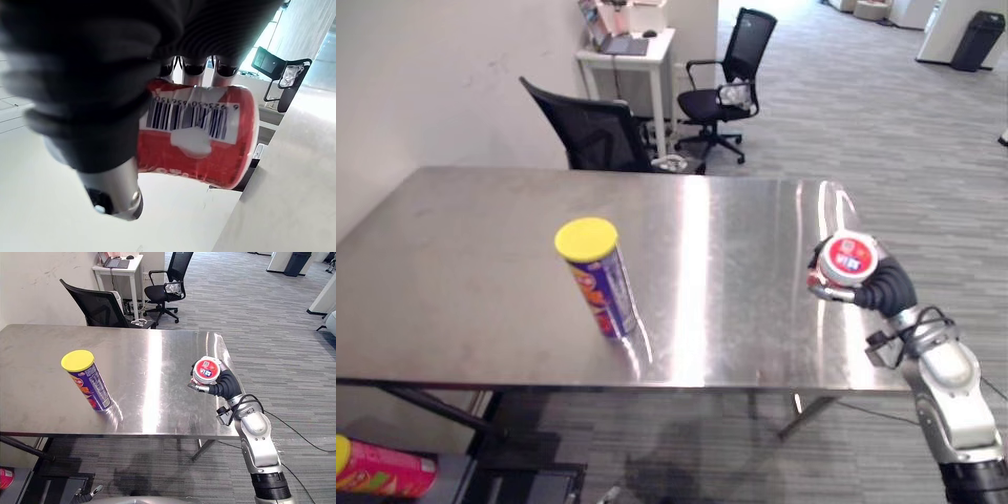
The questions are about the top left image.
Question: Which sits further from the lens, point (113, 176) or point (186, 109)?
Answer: Point (186, 109)

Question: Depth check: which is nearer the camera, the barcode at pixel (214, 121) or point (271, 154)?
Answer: The barcode at pixel (214, 121)

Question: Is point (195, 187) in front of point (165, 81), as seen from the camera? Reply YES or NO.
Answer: NO

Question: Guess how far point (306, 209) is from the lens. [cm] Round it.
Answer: About 27 cm

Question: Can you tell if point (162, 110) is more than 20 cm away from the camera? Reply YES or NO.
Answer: NO

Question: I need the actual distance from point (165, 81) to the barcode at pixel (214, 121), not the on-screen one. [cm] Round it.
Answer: About 4 cm

